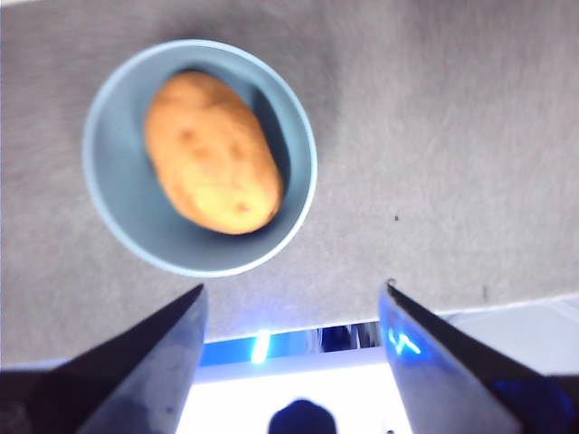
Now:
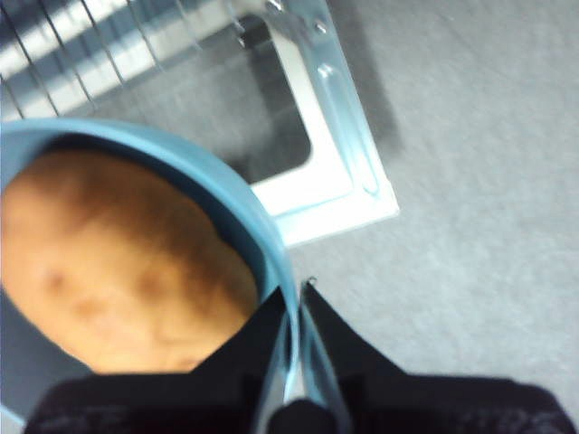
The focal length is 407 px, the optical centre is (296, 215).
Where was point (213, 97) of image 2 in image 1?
out of view
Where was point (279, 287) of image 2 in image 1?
on the gripper
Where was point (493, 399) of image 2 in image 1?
on the gripper
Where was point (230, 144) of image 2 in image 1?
out of view
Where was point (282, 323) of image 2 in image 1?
on the gripper
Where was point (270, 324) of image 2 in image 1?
on the gripper
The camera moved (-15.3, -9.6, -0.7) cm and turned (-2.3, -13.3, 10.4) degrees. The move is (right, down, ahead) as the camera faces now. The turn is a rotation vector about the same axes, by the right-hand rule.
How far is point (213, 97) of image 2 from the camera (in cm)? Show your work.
In image 1: out of view, so can't triangulate
Estimated depth ≈ 28.3 cm
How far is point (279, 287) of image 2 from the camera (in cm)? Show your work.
In image 1: it moves with the camera, so can't triangulate
Estimated depth ≈ 12.2 cm
